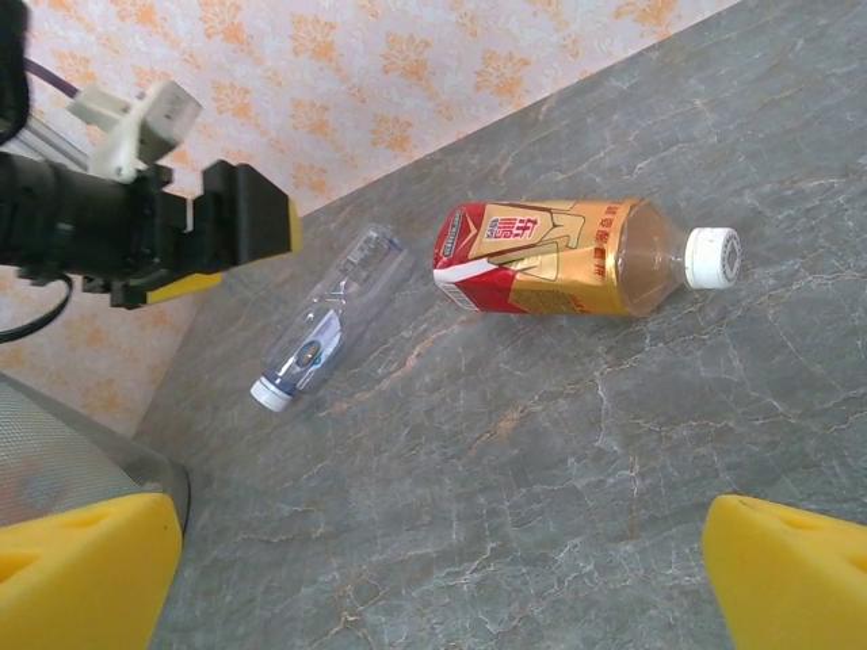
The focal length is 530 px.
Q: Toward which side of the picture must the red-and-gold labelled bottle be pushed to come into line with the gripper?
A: left
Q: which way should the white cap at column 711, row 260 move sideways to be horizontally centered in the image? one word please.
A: left
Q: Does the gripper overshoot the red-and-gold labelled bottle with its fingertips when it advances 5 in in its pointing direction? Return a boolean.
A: False
